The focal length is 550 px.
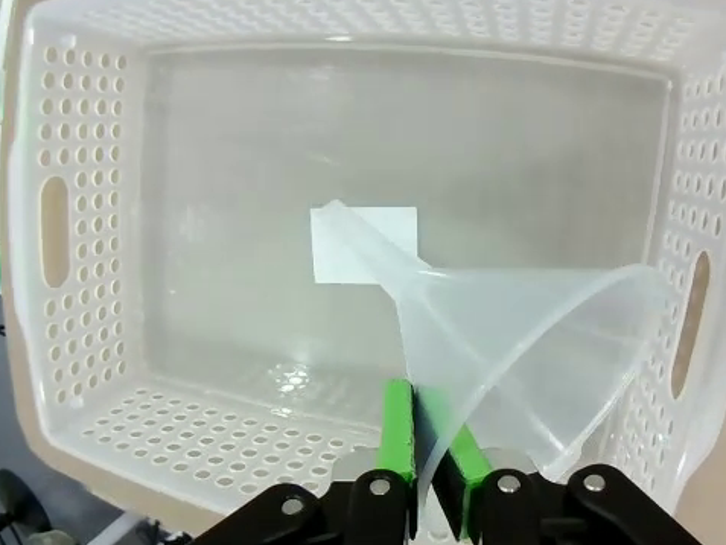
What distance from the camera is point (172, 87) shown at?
26.7cm

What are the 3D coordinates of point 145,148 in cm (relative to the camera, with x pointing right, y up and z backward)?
(-11.9, 6.7, -28.0)

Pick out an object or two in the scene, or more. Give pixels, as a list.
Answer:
- clear plastic funnel (525,340)

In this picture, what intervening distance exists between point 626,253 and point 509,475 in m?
0.151

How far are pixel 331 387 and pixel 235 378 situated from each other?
0.056 metres

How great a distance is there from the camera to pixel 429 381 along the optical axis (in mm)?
139

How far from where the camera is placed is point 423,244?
0.244 m

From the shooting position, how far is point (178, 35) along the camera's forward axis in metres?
0.246

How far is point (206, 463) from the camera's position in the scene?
24.2 centimetres

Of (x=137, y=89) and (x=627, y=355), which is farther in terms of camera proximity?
(x=137, y=89)

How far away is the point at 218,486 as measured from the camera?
0.228 meters

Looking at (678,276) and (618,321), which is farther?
(678,276)

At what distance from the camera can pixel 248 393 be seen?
0.953ft

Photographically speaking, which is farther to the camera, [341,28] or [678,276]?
[341,28]

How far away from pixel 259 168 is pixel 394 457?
7.24 inches

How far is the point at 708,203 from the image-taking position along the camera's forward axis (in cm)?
16.1

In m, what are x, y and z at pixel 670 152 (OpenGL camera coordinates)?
(0.128, 0.051, -0.202)

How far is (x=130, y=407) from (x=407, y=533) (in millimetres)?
238
